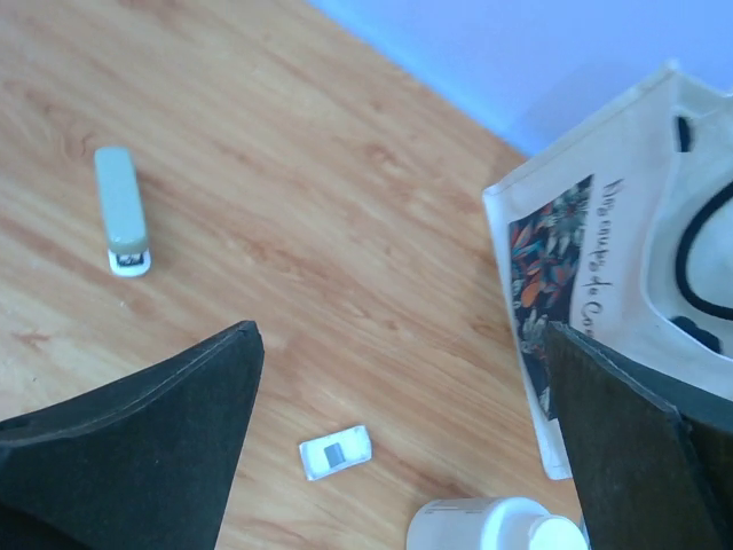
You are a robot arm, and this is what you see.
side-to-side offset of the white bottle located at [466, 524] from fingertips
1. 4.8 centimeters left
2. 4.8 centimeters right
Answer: 2.
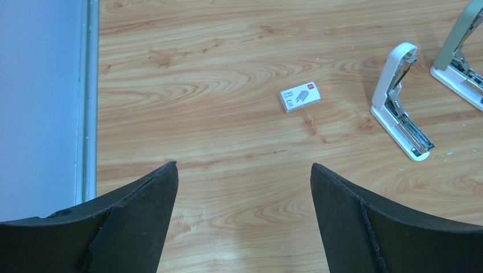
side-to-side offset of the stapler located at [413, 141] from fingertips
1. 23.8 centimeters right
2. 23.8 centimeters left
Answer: 1.
